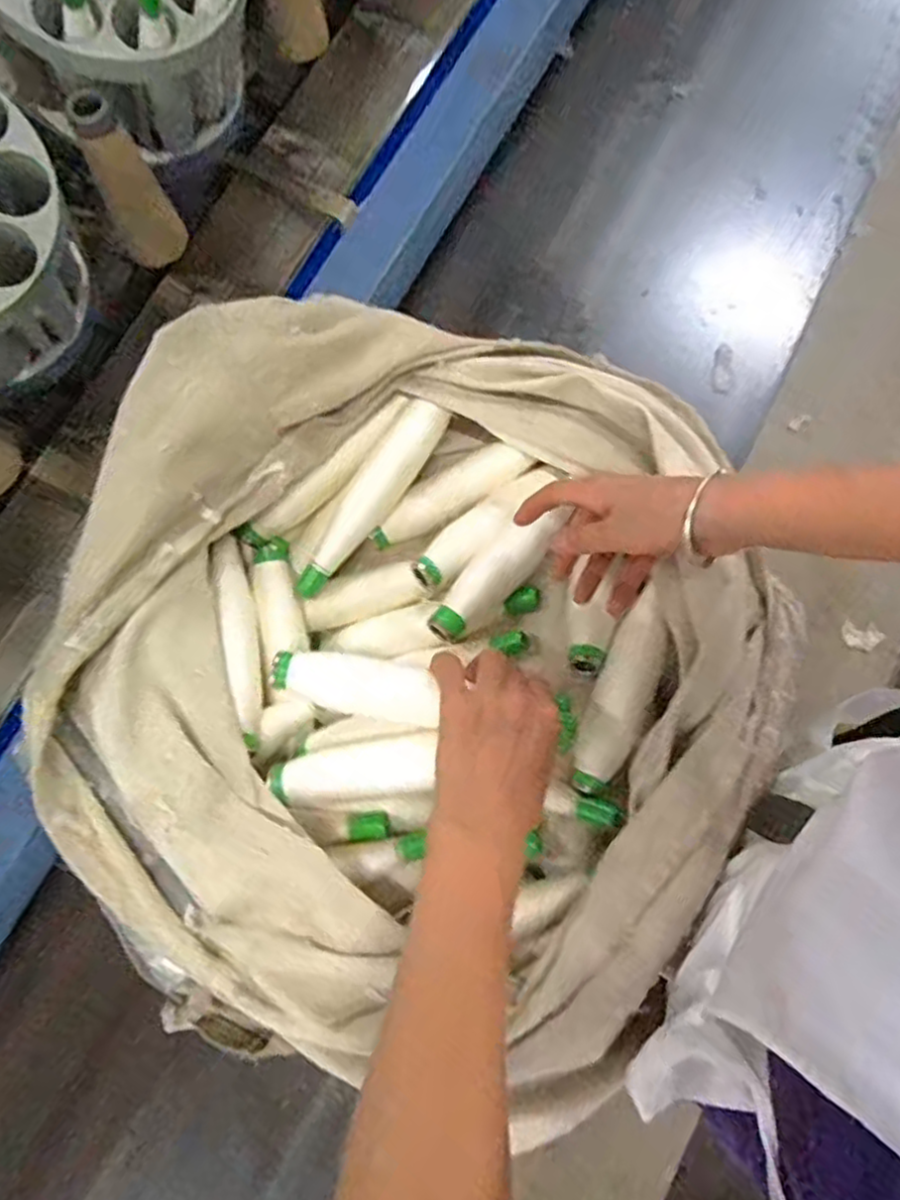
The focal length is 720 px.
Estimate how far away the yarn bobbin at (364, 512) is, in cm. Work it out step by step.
Endpoints: (436, 405), (298, 595)
Actual span ≈ 17.9 cm
Span in pixels = sqrt((436 - 298)^2 + (595 - 405)^2) = 235 px
Depth = focal length * actual span / span in pixels = 720 * 17.9 / 235 = 54.8 cm
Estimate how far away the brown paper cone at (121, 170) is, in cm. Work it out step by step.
Endpoints: (72, 96), (171, 264)
Actual span ≈ 18.7 cm
Span in pixels = sqrt((171 - 72)^2 + (264 - 96)^2) = 195 px
Depth = focal length * actual span / span in pixels = 720 * 18.7 / 195 = 69.0 cm
